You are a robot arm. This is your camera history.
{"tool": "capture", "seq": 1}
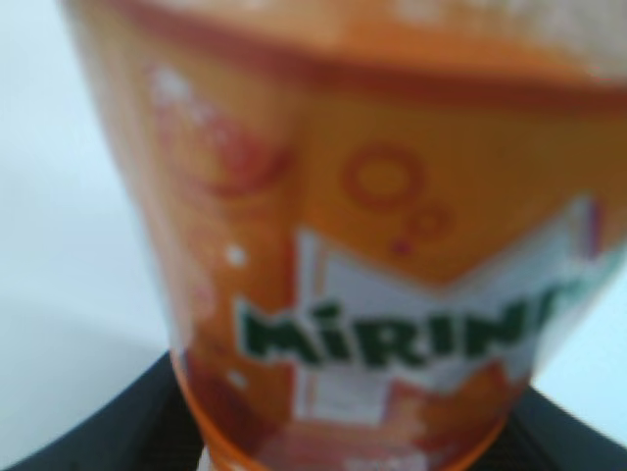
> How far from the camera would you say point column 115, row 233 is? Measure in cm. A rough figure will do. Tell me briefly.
Around 21 cm.
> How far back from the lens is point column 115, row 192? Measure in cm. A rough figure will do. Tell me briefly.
It's roughly 23 cm from the lens.
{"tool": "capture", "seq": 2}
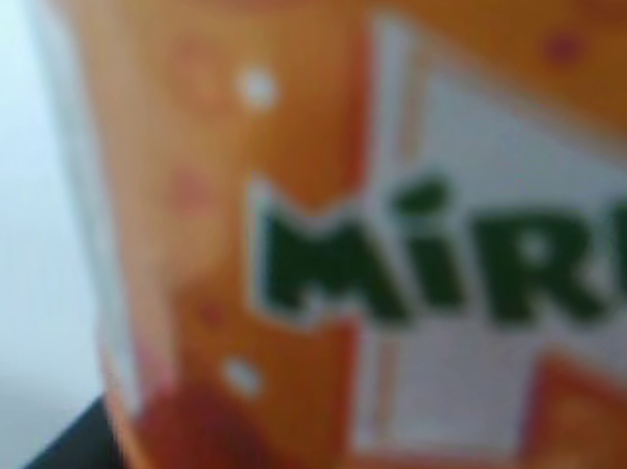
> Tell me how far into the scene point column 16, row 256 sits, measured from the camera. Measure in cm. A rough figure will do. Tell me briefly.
That's 21 cm.
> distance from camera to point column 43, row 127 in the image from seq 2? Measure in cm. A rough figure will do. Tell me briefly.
The camera is 23 cm from point column 43, row 127 in the image from seq 2.
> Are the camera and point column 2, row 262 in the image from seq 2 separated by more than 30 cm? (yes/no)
no
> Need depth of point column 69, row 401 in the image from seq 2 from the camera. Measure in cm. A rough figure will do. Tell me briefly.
19 cm.
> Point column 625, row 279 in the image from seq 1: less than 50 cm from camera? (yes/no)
yes
